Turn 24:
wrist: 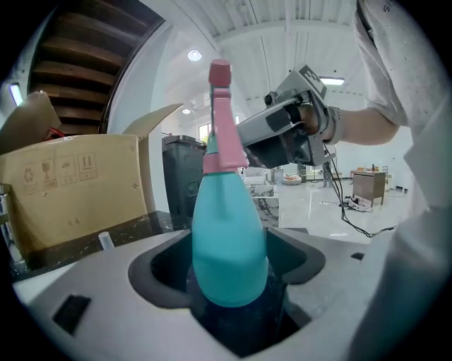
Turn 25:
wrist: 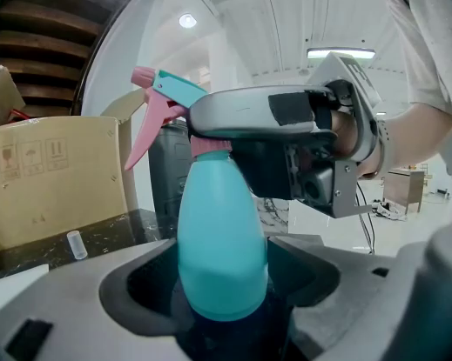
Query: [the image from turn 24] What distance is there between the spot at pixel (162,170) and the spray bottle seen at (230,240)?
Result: 0.700 meters
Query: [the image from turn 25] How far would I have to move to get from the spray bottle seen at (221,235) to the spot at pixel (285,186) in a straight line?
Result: 0.103 meters
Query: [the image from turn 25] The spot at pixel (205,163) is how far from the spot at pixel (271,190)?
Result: 0.096 meters
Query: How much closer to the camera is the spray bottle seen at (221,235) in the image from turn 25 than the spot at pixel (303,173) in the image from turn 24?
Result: 4.164 meters
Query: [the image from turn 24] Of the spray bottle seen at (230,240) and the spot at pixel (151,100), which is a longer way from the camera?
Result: The spot at pixel (151,100)
